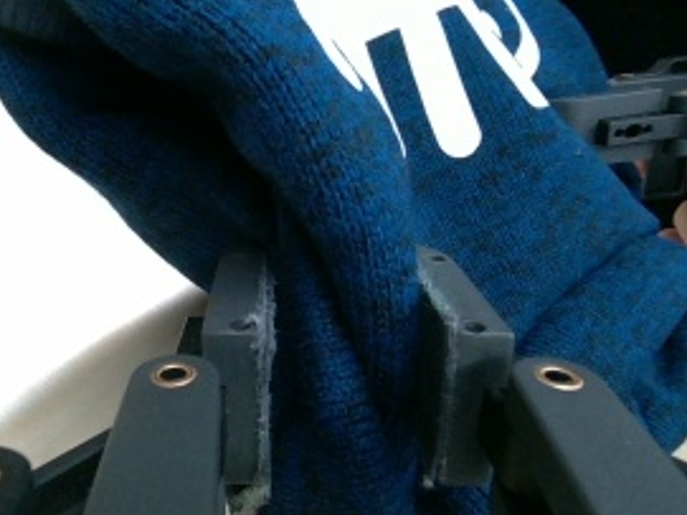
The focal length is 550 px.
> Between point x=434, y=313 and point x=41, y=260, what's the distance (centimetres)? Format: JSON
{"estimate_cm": 14.4}
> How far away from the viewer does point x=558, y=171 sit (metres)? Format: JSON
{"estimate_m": 0.152}
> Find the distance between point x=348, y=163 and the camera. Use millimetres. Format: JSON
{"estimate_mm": 81}
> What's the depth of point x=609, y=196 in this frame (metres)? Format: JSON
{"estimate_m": 0.159}
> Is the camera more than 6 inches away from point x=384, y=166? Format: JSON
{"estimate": false}
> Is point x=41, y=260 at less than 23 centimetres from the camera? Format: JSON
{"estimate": true}
